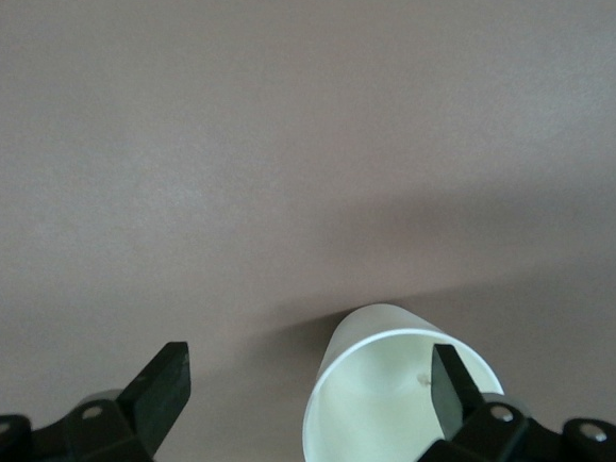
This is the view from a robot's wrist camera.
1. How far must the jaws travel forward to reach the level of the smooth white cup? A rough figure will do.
54 mm.
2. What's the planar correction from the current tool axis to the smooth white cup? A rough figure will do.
Slide 28 mm to the right and 52 mm down.
